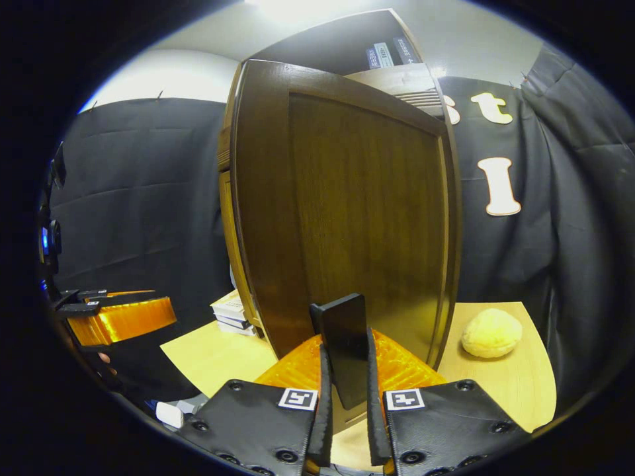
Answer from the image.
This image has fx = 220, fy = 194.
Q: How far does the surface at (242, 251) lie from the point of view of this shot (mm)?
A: roughly 116 millimetres
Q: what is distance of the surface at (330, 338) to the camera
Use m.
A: roughly 0.110 metres
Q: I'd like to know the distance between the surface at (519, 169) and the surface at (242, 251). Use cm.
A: roughly 114.7 centimetres
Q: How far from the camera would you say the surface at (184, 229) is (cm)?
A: roughly 109.3 centimetres
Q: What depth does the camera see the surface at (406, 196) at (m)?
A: roughly 0.199 metres
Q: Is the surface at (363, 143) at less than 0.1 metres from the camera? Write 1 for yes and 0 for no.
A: 0
